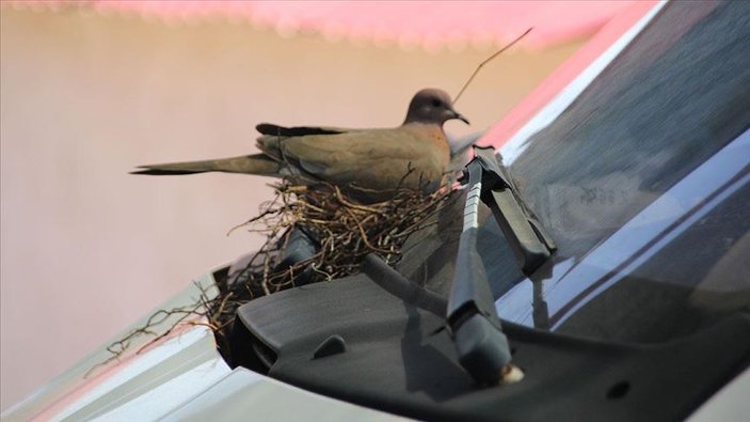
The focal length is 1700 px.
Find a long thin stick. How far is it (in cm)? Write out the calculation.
Location: (489, 60)
Edges: (453, 98), (532, 27)
Size in pixels = √((532 − 453)² + (98 − 27)²) = 106 px
Real size ≈ 8.6 cm
Depth = focal length × real size / size in pixels = 1700 × 8.6 / 106 = 137.9 cm
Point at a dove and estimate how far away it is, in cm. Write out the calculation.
Location: (347, 153)
Edges: (132, 172), (465, 121)
Size in pixels = √((465 − 132)² + (172 − 121)²) = 337 px
Real size ≈ 26.6 cm
Depth = focal length × real size / size in pixels = 1700 × 26.6 / 337 = 134.2 cm
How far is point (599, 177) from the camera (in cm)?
105.1
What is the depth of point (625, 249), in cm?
96.7
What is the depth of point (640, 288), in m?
0.934
